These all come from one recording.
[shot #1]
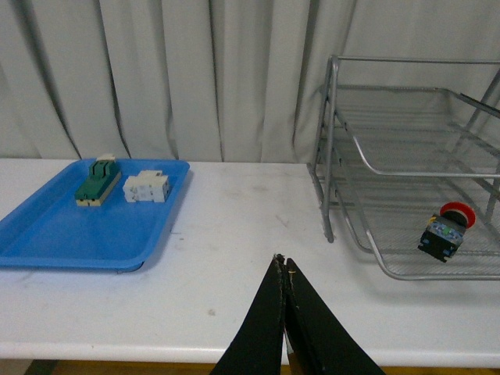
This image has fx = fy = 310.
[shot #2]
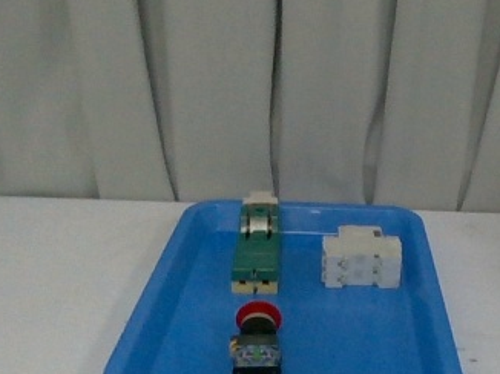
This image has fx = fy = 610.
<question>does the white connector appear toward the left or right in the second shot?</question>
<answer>right</answer>
